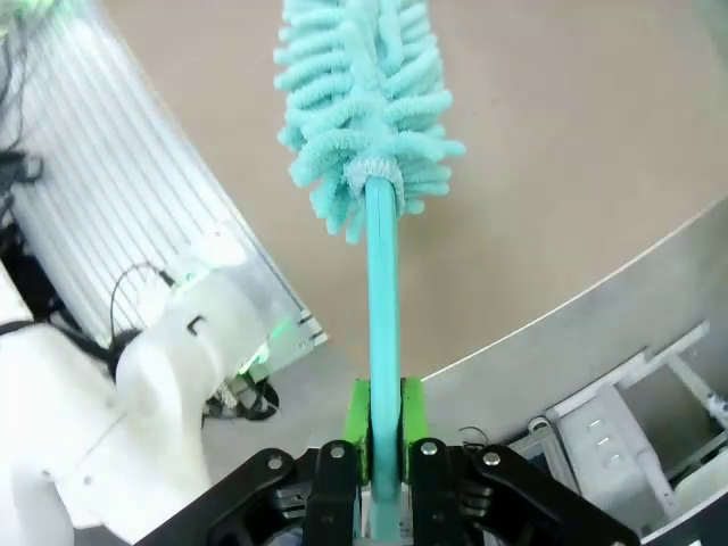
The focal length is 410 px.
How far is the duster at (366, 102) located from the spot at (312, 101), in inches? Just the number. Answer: 0.8
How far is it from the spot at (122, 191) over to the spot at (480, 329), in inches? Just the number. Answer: 22.9
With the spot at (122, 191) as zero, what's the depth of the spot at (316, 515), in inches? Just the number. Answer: -20.8
